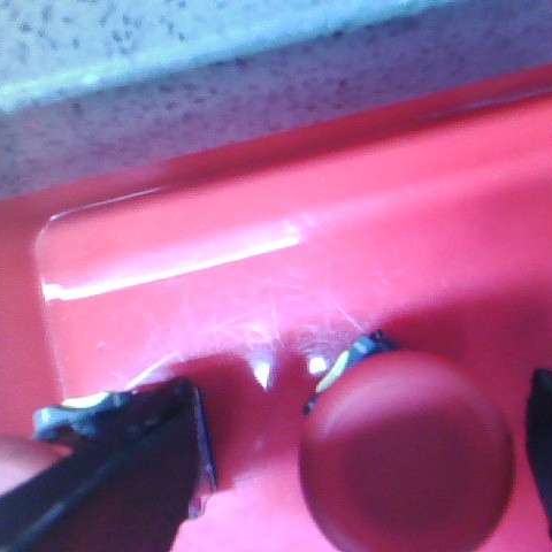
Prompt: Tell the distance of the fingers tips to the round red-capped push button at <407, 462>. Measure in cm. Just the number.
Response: 2.2

